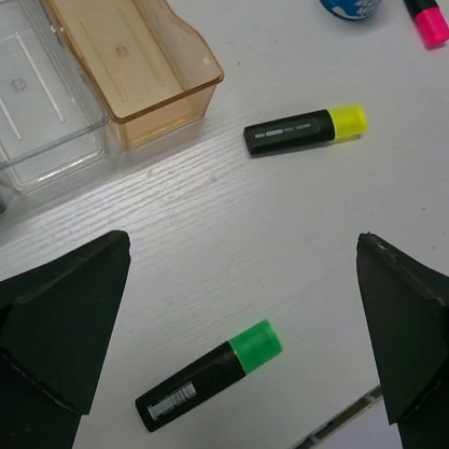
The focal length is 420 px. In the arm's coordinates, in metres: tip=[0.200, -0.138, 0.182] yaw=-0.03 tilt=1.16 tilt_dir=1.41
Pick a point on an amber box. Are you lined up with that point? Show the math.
Amber box: at (169, 104)
Going straight down, the gripper lands at: (186, 275)
Gap right in the image ≈ -0.022 m
Gap up in the image ≈ 0.103 m
Image right, in the arm's axes = (cos(yaw), sin(yaw)) = (cos(-0.03), sin(-0.03)) = (1.000, -0.030)
Image up, in the arm's axes = (-sin(yaw), cos(yaw)) = (0.030, 1.000)
Move = gap right × image right + gap up × image up = -0.022 × (1.000, -0.030) + 0.103 × (0.030, 1.000) = (-0.019, 0.104) m
Target = tip + move = (0.200, -0.138) + (-0.019, 0.104) = (0.181, -0.034) m
Distance to move = √((-0.019)² + 0.104²) = 0.106 m
Lined up (within 0.02 m)? 0.106 ≥ 0.02, so no
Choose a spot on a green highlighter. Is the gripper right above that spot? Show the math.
Green highlighter: at (208, 375)
Going straight down, the gripper lands at: (186, 275)
Gap right in the image ≈ 0.016 m
Gap up in the image ≈ -0.068 m
Image right, in the arm's axes = (cos(yaw), sin(yaw)) = (cos(-0.03), sin(-0.03)) = (1.000, -0.030)
Image up, in the arm's axes = (-sin(yaw), cos(yaw)) = (0.030, 1.000)
Move = gap right × image right + gap up × image up = 0.016 × (1.000, -0.030) + (-0.068) × (0.030, 1.000) = (0.014, -0.068) m
Target = tip + move = (0.200, -0.138) + (0.014, -0.068) = (0.214, -0.206) m
Distance to move = √(0.014² + (-0.068)²) = 0.069 m
Lined up (within 0.02 m)? 0.069 ≥ 0.02, so no
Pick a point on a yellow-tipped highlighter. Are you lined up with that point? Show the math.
Yellow-tipped highlighter: at (305, 128)
Going straight down, the gripper lands at: (186, 275)
Gap right in the image ≈ 0.089 m
Gap up in the image ≈ 0.118 m
Image right, in the arm's axes = (cos(yaw), sin(yaw)) = (cos(-0.03), sin(-0.03)) = (1.000, -0.030)
Image up, in the arm's axes = (-sin(yaw), cos(yaw)) = (0.030, 1.000)
Move = gap right × image right + gap up × image up = 0.089 × (1.000, -0.030) + 0.118 × (0.030, 1.000) = (0.093, 0.115) m
Target = tip + move = (0.200, -0.138) + (0.093, 0.115) = (0.293, -0.023) m
Distance to move = √(0.093² + 0.115²) = 0.148 m
Lined up (within 0.02 m)? 0.148 ≥ 0.02, so no
